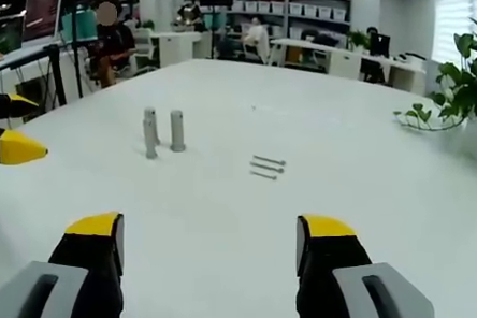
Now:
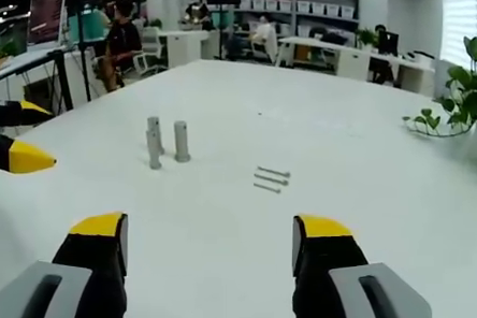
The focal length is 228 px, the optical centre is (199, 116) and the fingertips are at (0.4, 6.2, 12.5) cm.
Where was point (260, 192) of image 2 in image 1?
[256, 179]
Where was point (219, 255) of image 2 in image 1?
[218, 242]
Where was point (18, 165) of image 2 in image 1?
[9, 156]
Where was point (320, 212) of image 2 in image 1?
[322, 211]
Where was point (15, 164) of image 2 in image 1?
[6, 155]
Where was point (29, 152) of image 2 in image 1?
[19, 140]
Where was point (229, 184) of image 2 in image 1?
[224, 176]
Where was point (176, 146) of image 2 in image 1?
[172, 136]
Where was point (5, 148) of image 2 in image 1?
out of view
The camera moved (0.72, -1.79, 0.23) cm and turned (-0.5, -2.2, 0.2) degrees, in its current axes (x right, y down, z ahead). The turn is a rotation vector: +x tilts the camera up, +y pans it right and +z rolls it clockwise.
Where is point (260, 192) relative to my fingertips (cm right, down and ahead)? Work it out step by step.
Match in image 1: (256, 179)
Lens distortion: too large to triangulate
Depth ≈ 29.1 cm
Right of the camera ≈ 8.3 cm
Down from the camera ≈ 10.4 cm
Offset = (right, down, depth) − fingertips = (8.3, 10.4, 29.1) − (0.4, 6.2, 12.5) = (7.9, 4.2, 16.6) cm
Between the fingers? no
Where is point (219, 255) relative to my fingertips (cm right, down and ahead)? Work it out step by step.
Match in image 1: (218, 242)
Lens distortion: too large to triangulate
Depth ≈ 20.4 cm
Right of the camera ≈ 2.1 cm
Down from the camera ≈ 14.4 cm
Offset = (right, down, depth) − fingertips = (2.1, 14.4, 20.4) − (0.4, 6.2, 12.5) = (1.7, 8.2, 7.9) cm
Between the fingers? no
